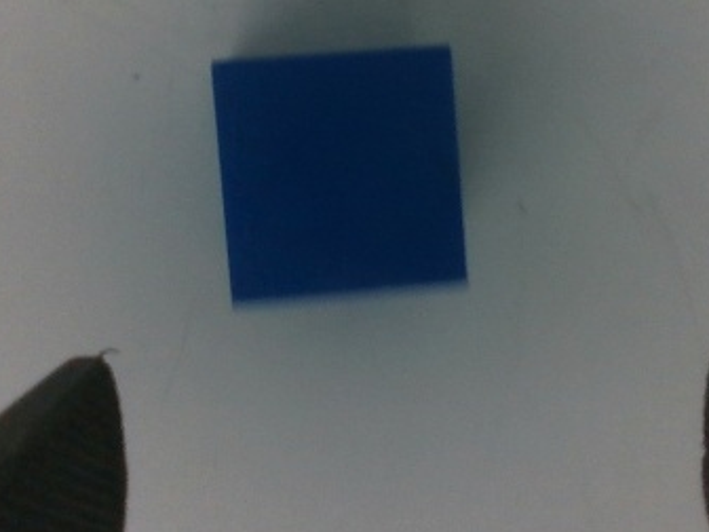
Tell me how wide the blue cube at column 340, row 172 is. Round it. about 5 centimeters
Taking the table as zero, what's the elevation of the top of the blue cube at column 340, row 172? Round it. about 5 centimeters
